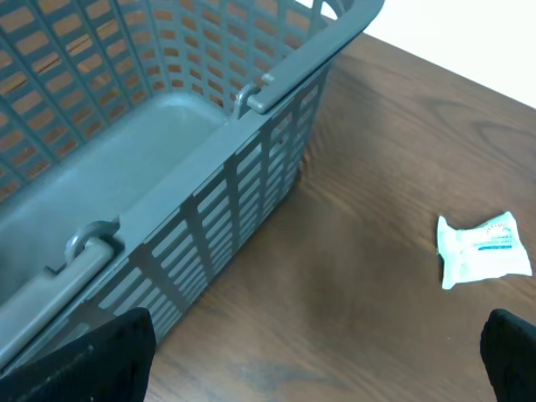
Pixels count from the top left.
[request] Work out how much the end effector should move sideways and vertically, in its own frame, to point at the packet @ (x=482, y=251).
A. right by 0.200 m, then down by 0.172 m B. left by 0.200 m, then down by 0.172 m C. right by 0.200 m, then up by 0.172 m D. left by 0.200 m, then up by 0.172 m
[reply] A
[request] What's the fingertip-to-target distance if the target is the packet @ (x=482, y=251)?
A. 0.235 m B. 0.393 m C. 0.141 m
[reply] B
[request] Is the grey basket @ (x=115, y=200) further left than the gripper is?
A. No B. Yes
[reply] B
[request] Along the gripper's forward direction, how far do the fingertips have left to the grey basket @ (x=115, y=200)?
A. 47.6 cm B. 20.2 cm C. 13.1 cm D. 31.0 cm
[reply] D
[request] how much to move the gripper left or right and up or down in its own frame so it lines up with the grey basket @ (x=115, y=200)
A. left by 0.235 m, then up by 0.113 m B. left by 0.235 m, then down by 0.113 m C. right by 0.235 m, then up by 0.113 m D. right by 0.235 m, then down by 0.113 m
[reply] B
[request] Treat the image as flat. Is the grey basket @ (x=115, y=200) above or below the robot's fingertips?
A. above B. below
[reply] A
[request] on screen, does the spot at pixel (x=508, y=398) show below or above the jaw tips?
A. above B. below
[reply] B
